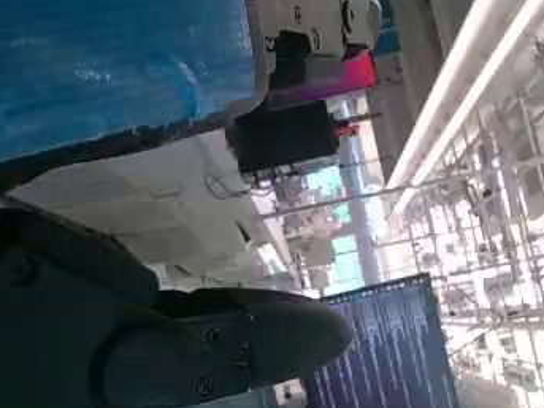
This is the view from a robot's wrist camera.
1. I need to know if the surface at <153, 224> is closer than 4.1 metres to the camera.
yes
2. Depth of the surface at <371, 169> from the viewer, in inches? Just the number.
215.7
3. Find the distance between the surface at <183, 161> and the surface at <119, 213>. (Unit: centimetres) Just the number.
63.0
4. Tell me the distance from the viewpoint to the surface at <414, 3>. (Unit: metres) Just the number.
5.326
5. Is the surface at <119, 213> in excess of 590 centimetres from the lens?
no
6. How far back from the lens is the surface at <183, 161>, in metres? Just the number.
2.032
